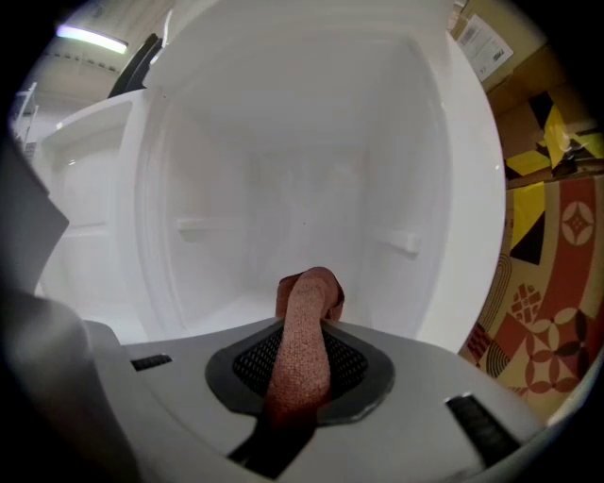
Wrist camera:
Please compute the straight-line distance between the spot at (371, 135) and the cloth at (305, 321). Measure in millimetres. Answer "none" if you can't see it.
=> Around 223 millimeters
